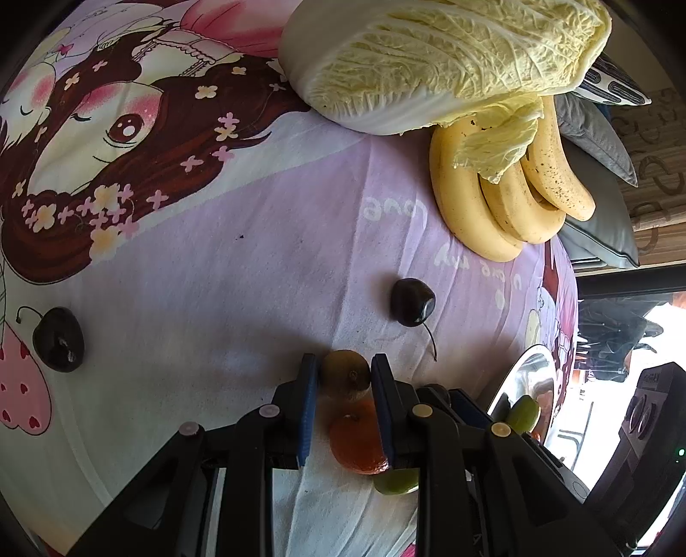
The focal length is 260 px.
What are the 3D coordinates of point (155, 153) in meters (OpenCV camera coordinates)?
(-0.091, -0.069, 0.090)

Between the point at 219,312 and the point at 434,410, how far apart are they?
0.094 m

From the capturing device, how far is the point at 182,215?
0.324 feet

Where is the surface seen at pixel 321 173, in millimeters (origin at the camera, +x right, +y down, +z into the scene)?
(-11, -66, 132)

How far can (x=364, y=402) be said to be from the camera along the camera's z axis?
4.93 inches

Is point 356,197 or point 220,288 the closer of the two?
point 220,288

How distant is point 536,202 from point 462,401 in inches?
6.35

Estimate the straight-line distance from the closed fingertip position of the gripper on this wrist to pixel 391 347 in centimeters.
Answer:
3.5

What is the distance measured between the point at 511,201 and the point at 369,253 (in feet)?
0.354

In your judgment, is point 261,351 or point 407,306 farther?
point 407,306

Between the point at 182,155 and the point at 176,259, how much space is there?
0.053 meters

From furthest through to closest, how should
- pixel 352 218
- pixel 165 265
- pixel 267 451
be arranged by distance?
pixel 352 218
pixel 165 265
pixel 267 451

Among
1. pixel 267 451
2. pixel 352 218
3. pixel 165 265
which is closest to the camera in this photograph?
pixel 267 451

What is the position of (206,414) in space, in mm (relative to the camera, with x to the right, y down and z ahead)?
(-62, 55, 99)

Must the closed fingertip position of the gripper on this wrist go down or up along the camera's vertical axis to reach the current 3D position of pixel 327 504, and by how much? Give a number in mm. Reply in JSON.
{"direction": "down", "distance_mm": 94}

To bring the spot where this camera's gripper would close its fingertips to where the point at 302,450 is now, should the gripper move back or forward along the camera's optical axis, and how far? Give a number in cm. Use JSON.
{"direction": "back", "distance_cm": 6.0}

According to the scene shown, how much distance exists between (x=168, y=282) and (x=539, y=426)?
0.410m

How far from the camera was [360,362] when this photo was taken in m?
0.120

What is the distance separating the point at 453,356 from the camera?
0.176 metres

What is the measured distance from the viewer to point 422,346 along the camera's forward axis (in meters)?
0.162

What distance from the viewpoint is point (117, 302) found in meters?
0.083

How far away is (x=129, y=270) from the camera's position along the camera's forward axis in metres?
0.087

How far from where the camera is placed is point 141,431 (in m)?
0.082

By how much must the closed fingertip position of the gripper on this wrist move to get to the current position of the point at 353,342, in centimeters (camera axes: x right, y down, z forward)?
(0.7, -1.0, 0.7)

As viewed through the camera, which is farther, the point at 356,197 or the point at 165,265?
the point at 356,197

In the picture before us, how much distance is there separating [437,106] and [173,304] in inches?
5.78

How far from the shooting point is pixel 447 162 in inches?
5.51
